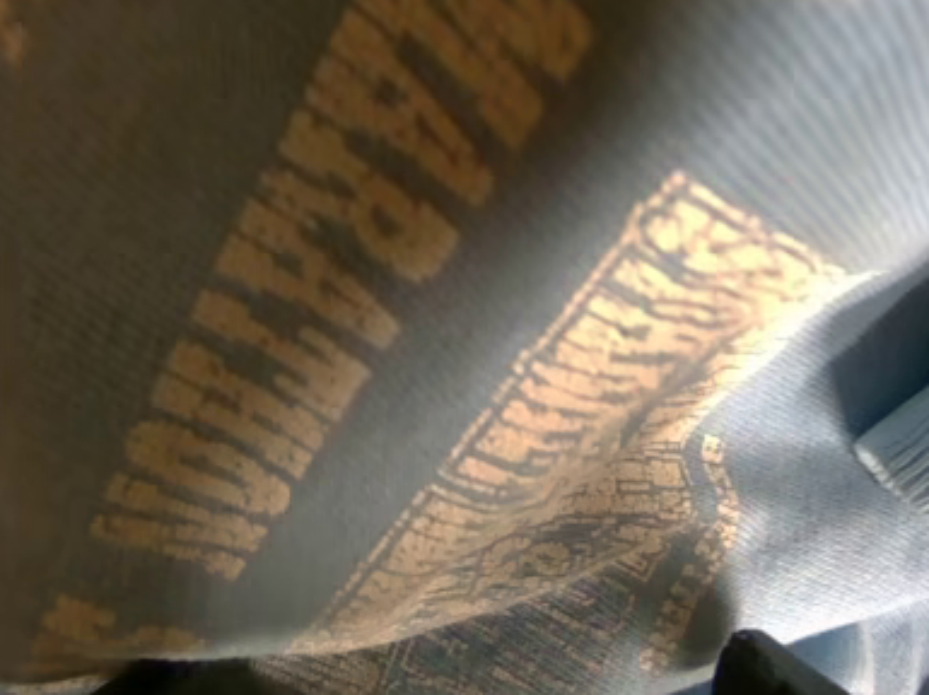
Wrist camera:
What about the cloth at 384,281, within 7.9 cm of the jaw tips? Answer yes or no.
yes
